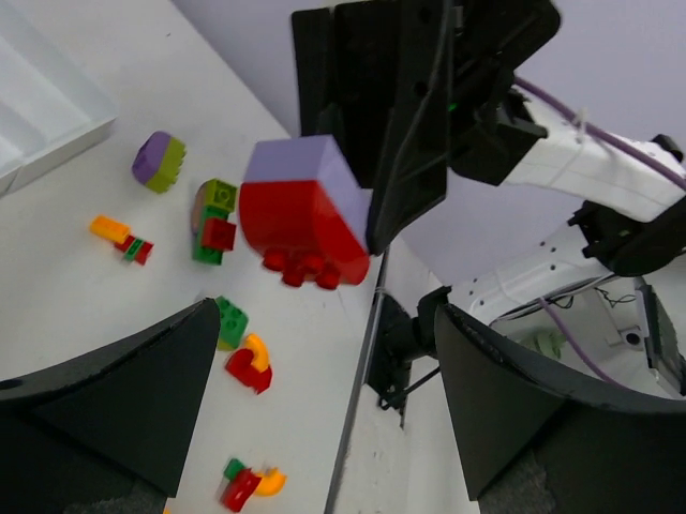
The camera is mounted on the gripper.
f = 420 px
To slide the purple brick at [151, 154] horizontally in the image until it touches the red lego at [292, 224], which way does the purple brick at [151, 154] move, left or right?
Answer: right
Suppose a bug flipped the camera feed horizontally. Would the red lego at [292, 224] then show up to the left or right of the purple brick at [151, 154]?
Answer: left
